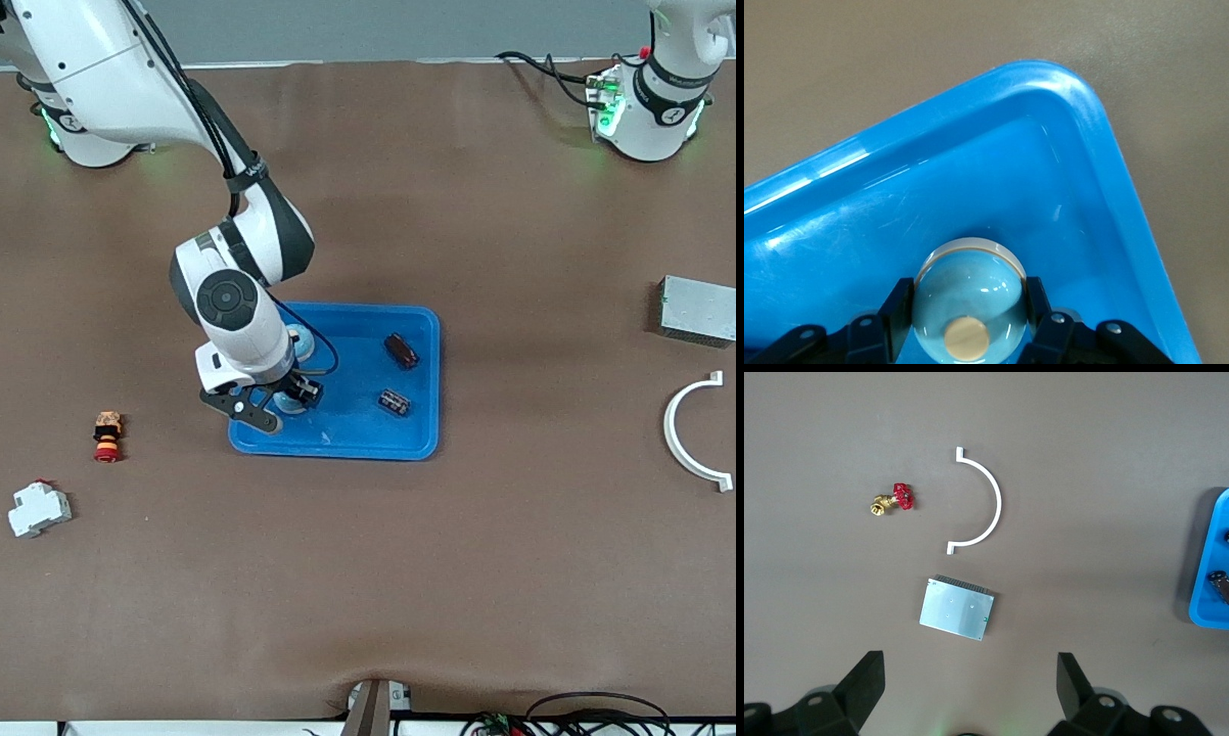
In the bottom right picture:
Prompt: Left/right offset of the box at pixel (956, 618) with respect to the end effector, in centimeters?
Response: left 5.4 centimeters

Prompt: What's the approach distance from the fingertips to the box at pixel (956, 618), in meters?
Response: 0.404 meters

